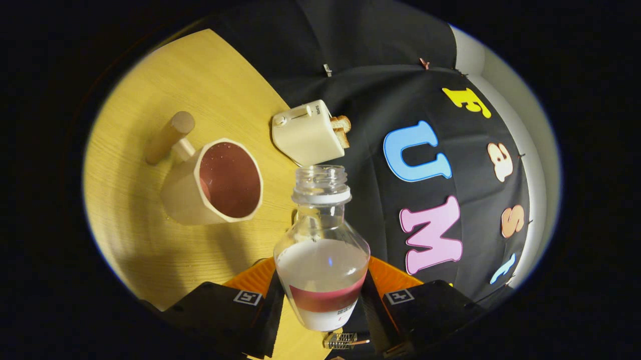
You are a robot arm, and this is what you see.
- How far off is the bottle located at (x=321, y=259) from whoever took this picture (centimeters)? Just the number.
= 8.4
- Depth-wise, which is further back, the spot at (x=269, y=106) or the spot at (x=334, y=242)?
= spot at (x=269, y=106)
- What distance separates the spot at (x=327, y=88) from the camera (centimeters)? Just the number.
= 86.1
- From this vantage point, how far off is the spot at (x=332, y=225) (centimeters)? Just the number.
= 9.4
